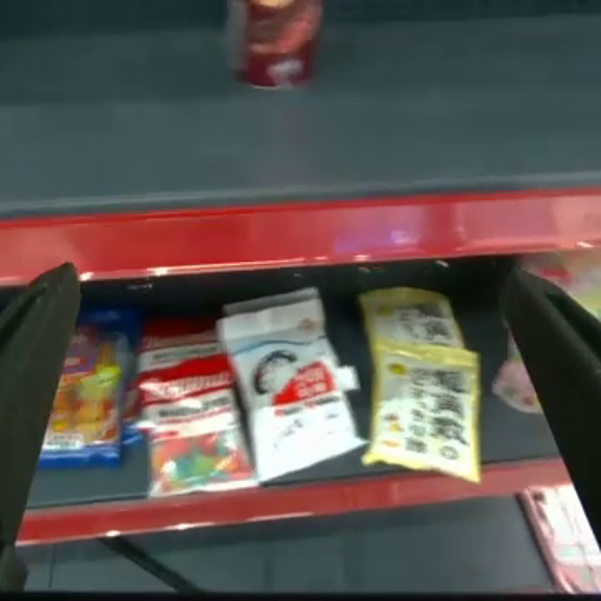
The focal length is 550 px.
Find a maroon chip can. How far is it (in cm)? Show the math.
Position in the image: (274, 25)
Edges: (232, 44), (314, 44)
Apparent size = 314 − 232 = 82 px
Physical size ≈ 6.5 cm
Depth = focal length × physical size / apparent size = 550 × 6.5 / 82 = 43.6 cm
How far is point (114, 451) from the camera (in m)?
0.633
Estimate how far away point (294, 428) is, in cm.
65.5
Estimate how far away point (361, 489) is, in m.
0.645
